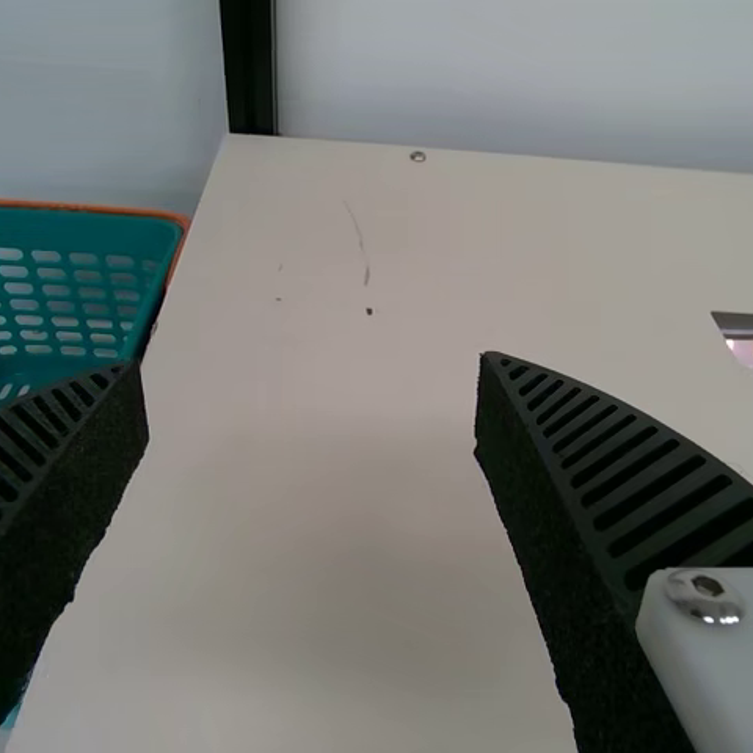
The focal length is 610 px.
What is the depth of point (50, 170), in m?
0.619
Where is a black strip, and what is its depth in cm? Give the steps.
Pixel: (243, 79)
Edges: (224, 68), (275, 66)
Size in pixels = √((275 − 224)² + (68 − 66)²) = 51 px
Real size ≈ 4.1 cm
Distance from the camera = focal length × real size ÷ size in pixels = 610 × 4.1 ÷ 51 = 49.0 cm
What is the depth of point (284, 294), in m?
0.391
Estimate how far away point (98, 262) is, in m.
0.550
